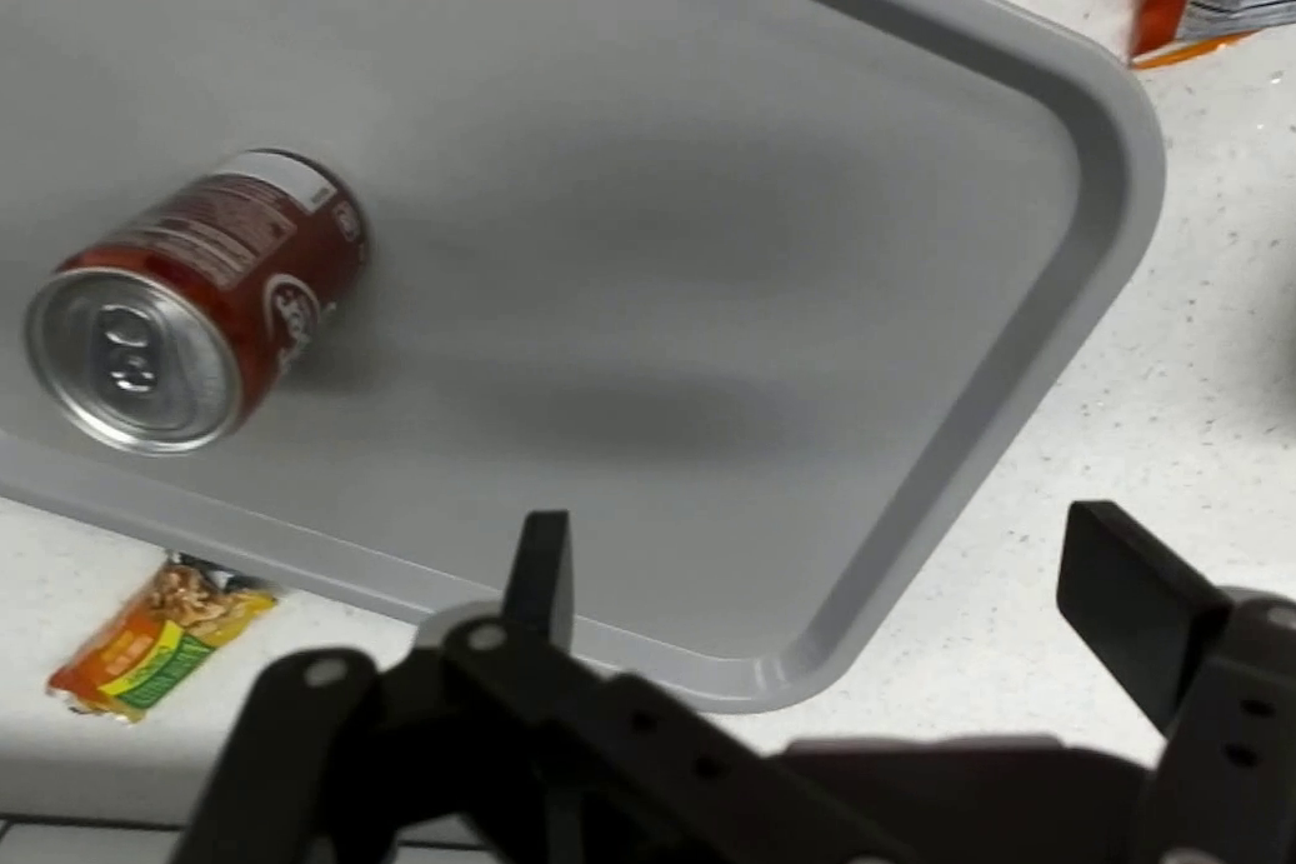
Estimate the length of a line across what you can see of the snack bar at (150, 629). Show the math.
True span ≈ 4.3 cm
Endpoints: (126, 601), (189, 675)
Span in pixels = √((189 − 126)² + (675 − 601)²) = 97 px
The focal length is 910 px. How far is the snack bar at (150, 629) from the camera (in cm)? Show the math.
Distance = focal length × true span ÷ span in pixels = 910 × 4.3 ÷ 97 = 40.3 cm
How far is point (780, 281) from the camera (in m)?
0.32
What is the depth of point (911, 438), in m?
0.35
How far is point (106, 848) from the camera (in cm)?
51.2
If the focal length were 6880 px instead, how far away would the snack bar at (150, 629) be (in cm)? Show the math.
Distance = focal length × true span ÷ span in pixels = 6880 × 4.3 ÷ 97 = 305.0 cm
